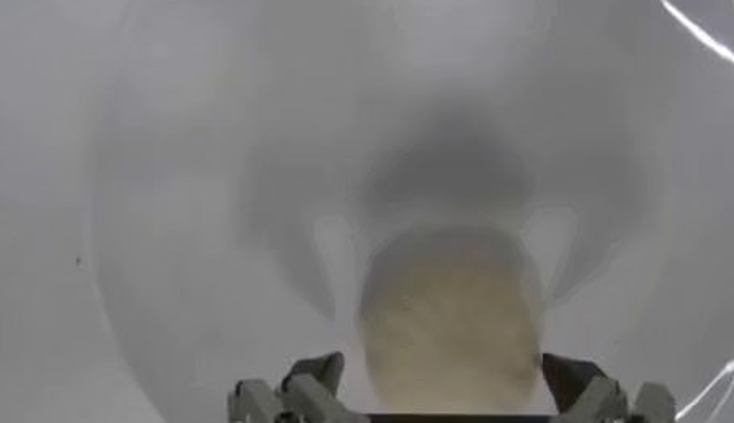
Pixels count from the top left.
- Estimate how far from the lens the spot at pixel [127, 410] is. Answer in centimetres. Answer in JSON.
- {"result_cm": 25.2}
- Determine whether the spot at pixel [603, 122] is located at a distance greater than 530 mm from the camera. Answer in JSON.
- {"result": false}
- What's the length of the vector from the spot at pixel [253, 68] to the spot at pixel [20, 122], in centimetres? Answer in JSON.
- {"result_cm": 10.9}
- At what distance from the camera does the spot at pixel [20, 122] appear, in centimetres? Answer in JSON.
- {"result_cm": 25.6}
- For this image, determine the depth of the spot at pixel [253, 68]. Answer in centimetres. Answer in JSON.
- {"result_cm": 24.2}
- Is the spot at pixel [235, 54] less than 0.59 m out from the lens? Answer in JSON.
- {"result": true}
